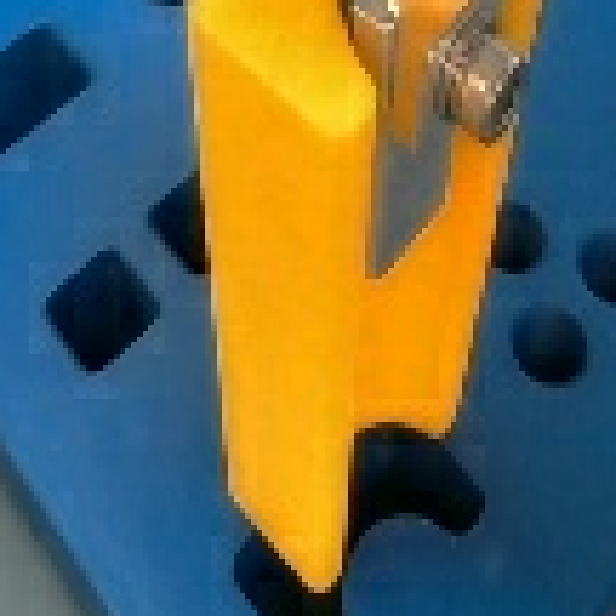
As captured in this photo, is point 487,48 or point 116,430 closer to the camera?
point 487,48

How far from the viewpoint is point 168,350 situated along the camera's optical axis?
0.701 feet

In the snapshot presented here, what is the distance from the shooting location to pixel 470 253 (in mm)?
165

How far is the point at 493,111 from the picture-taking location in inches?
4.38

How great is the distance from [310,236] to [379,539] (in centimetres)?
8.3

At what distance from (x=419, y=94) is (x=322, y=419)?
0.164 feet

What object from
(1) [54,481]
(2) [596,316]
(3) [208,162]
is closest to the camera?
(3) [208,162]

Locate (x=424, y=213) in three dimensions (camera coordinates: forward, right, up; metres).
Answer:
(0.137, 0.018, 0.011)

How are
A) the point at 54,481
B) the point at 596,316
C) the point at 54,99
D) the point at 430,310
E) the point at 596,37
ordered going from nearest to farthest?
the point at 430,310 → the point at 54,481 → the point at 596,316 → the point at 596,37 → the point at 54,99

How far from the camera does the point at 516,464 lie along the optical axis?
0.654 feet

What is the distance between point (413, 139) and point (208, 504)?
3.81 inches

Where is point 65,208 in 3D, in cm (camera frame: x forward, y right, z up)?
(23.5, -6.4, 2.0)

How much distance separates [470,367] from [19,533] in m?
0.130

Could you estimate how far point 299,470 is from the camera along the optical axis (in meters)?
0.159

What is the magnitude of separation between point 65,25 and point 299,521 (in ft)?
0.508

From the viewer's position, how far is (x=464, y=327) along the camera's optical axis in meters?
0.178

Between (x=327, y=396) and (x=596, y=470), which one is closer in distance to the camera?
(x=327, y=396)

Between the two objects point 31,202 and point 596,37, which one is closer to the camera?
point 31,202

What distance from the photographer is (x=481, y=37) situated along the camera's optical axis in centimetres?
11.1

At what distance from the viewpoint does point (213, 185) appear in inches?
5.26

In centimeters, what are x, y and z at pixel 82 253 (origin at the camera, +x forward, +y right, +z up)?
(22.8, -5.8, 1.0)

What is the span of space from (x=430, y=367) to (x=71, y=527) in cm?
8.2

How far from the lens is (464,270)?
0.168 metres
